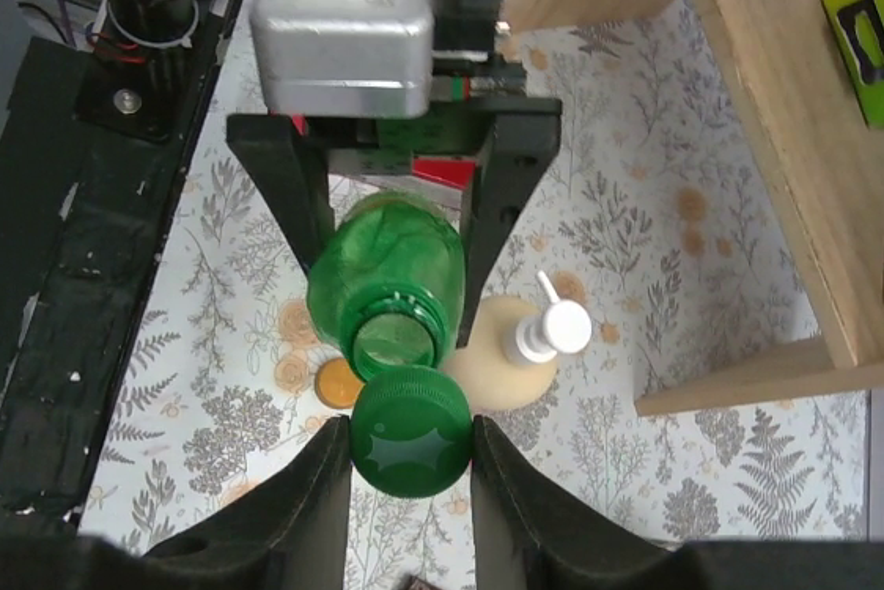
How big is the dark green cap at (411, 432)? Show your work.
Actual size ≈ 3.0 cm
Edge pixels: (411, 367), (411, 497)
Apparent size = 497 − 367 = 130 px
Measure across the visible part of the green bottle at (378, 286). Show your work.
Actual size ≈ 5.4 cm
Edge pixels: (309, 286), (463, 286)
Apparent size = 463 − 309 = 154 px
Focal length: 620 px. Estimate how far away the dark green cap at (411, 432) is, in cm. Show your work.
Depth = focal length × actual size / apparent size = 620 × 3.0 / 130 = 14.3 cm
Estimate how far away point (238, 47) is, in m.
0.507
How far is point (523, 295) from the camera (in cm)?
54.7
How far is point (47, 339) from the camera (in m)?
0.431
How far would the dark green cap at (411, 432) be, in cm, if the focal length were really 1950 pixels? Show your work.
Depth = focal length × actual size / apparent size = 1950 × 3.0 / 130 = 45.0 cm
